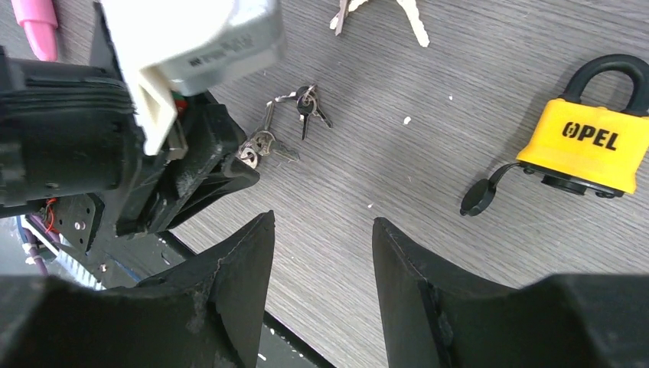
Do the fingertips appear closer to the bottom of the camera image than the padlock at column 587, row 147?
Yes.

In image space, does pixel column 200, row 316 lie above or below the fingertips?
Pixel column 200, row 316 appears below the fingertips in the image.

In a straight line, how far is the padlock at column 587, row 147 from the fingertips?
My estimate: 0.130 meters.

